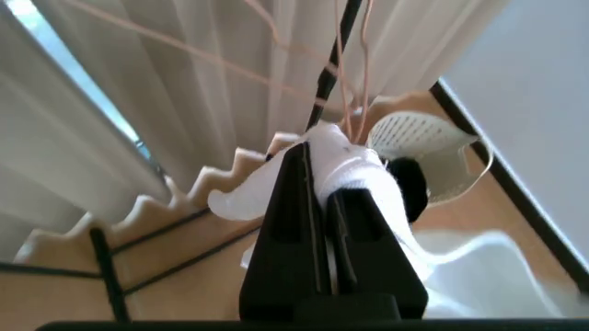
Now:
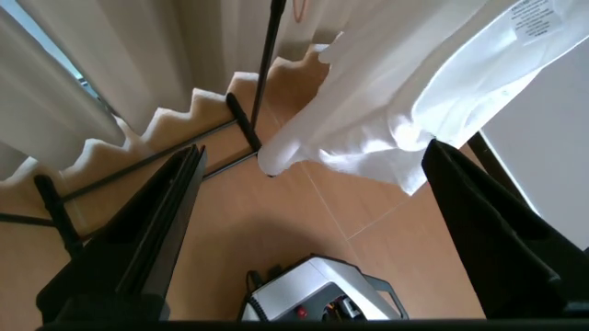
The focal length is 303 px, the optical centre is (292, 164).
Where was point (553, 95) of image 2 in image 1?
out of view
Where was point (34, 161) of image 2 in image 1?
[90, 216]
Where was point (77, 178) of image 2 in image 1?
[126, 232]
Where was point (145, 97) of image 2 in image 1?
[192, 156]
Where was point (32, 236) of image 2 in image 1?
[82, 287]
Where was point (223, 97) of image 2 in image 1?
[263, 156]
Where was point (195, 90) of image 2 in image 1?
[238, 149]
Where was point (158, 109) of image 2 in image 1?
[203, 168]
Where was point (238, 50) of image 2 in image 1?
[280, 114]
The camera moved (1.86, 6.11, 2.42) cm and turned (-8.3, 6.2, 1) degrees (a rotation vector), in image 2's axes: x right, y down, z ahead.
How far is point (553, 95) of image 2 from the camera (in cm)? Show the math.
In image 1: out of view, so can't triangulate
Depth by eye: about 112.1 cm
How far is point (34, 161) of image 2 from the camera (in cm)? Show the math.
In image 1: (90, 216)
Lens distortion: small
With the camera's turn undone = (90, 216) rotated by (8.3, -6.2, -1) degrees = (43, 178)
Disparity in y = 178 - 161 = 17 px
Pixels from centre = 178 - 164 = 14 px
Depth = (focal length * move down - pixels from centre * move ahead) / disparity = (303 * 6.11 - 14 * 2.42) / 17 = (1851.33 - 33.88) / 17 = 1817.45 / 17 = 106.9 cm
